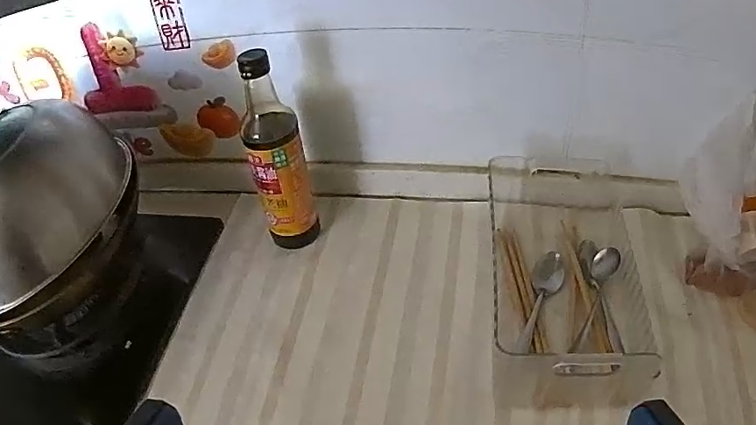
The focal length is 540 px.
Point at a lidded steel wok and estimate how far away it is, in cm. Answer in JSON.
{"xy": [24, 220], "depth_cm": 40.0}
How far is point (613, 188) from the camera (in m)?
0.621
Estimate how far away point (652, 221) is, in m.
0.619
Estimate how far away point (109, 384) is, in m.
0.498
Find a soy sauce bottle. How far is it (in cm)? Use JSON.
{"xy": [277, 169], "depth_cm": 54.0}
